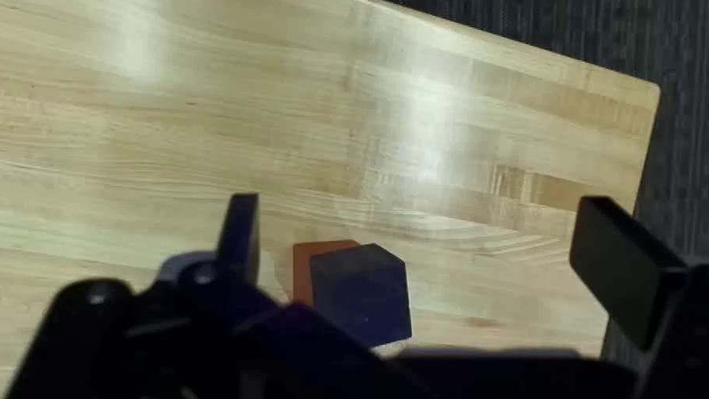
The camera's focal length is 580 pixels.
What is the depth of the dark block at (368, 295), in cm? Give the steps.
True span ≈ 6.1 cm
Edges: (314, 301), (407, 291)
Span in pixels = √((407 - 314)² + (301 - 291)²) = 94 px
Depth = focal length × true span / span in pixels = 580 × 6.1 / 94 = 37.6 cm
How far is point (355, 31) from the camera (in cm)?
44.4
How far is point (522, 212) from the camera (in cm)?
49.4
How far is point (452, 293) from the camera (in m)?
0.48
